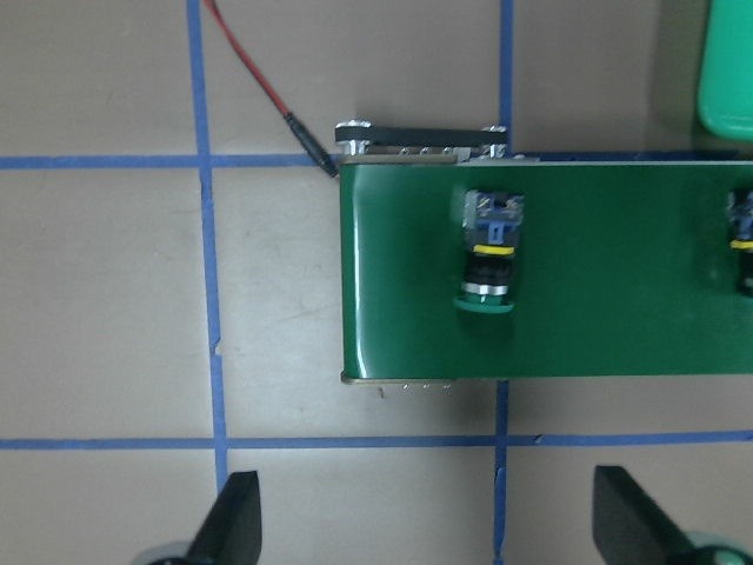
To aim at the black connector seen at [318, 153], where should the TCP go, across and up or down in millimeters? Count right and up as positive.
(-62, 128)
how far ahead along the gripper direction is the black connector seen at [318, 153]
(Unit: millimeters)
278
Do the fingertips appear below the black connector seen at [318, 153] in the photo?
yes
